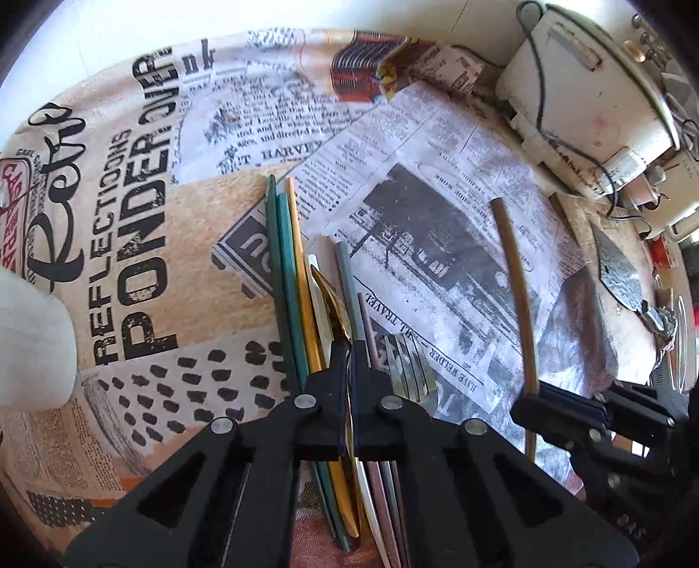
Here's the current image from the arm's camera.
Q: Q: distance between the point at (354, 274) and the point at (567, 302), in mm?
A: 221 millimetres
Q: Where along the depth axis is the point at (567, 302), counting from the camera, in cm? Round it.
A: 20 centimetres
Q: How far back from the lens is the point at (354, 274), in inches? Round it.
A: 6 inches
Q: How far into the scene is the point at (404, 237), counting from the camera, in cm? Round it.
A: 18 centimetres
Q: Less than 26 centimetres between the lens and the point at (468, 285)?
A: Yes
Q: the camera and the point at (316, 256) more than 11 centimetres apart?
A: Yes
